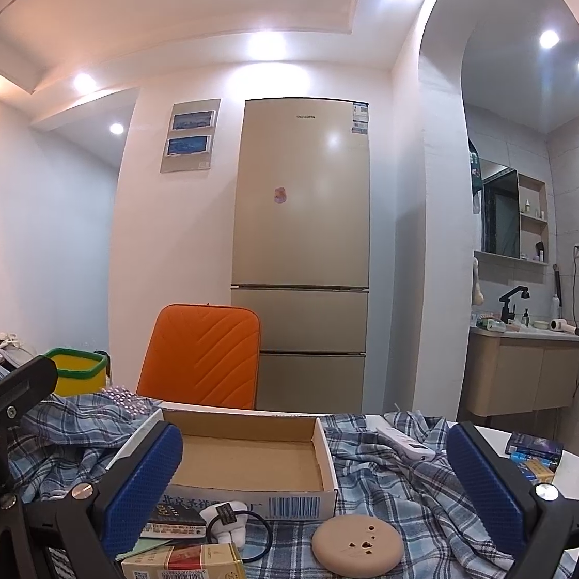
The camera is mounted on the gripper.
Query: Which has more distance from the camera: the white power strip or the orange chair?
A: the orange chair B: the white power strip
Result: A
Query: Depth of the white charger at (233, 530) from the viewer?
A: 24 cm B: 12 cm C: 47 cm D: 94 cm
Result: A
